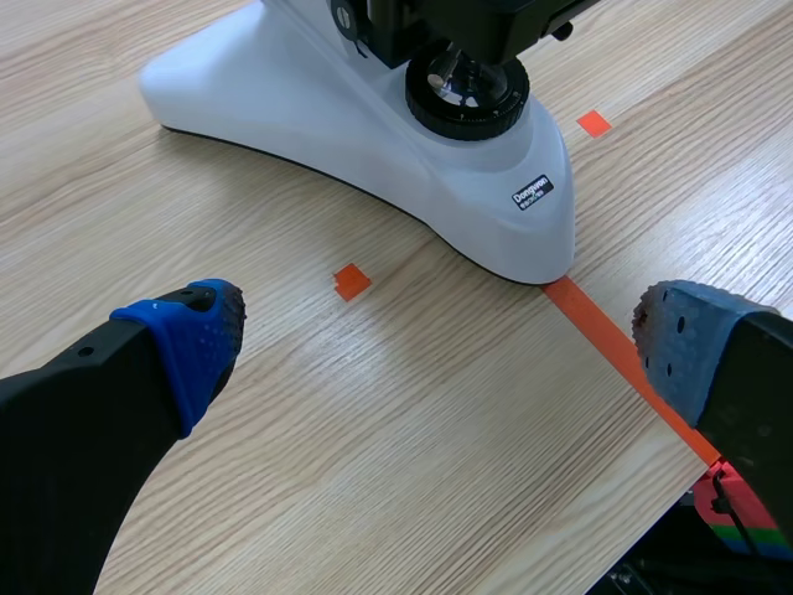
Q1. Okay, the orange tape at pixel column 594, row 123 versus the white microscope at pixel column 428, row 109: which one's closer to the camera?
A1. the white microscope

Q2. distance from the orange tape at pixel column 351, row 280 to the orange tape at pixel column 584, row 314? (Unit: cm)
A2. 14.1 centimetres

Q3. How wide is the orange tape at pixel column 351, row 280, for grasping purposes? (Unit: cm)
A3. 1.9 centimetres

